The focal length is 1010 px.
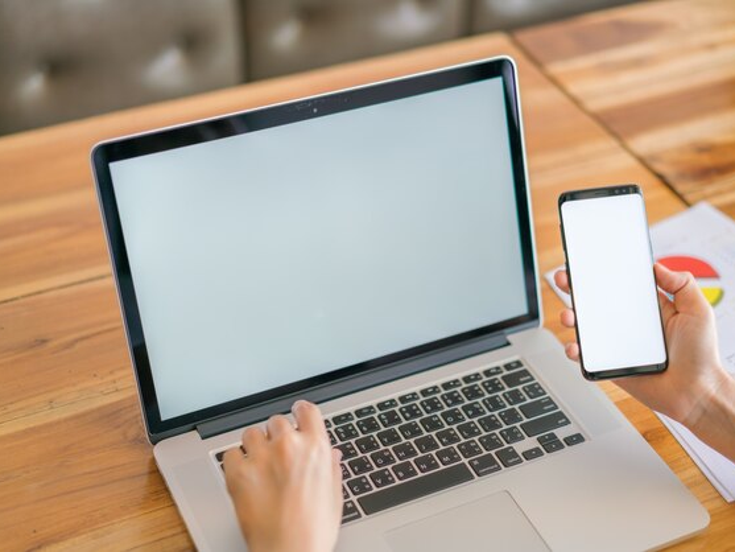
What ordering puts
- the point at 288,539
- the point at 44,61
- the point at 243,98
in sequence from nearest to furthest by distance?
the point at 288,539 → the point at 243,98 → the point at 44,61

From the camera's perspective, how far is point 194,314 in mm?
943

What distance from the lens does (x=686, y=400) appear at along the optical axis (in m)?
0.96

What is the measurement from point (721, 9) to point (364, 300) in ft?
3.03

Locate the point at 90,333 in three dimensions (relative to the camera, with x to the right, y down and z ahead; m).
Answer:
(-0.30, 0.06, 1.09)

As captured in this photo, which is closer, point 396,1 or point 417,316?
point 417,316

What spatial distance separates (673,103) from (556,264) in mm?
389

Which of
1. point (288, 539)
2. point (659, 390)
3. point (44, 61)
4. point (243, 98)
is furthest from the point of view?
point (44, 61)

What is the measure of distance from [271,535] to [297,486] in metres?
0.04

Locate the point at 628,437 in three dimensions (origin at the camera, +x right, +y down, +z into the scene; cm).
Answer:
(25, 16, 97)

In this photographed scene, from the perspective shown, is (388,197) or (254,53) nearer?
(388,197)

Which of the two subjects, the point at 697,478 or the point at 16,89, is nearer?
the point at 697,478

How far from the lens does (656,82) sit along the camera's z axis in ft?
4.73

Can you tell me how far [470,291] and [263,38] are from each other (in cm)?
104

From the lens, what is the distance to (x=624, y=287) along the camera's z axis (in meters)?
0.97

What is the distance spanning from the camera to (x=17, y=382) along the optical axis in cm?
104

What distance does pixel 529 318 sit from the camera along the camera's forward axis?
1.05 m

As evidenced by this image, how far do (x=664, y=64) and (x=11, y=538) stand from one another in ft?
3.57

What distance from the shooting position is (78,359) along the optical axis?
106 cm

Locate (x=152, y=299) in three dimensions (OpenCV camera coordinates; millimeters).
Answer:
(-196, 21, 926)

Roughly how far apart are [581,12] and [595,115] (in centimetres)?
86

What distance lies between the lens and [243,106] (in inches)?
53.4

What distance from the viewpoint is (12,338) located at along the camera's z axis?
1.08m
